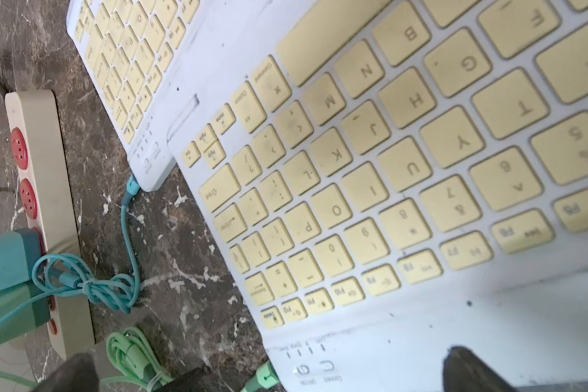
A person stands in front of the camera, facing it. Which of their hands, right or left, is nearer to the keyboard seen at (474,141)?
left

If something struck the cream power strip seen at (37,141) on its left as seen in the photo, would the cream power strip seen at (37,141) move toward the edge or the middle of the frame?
the middle

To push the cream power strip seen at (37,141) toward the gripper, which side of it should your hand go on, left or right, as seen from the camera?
left

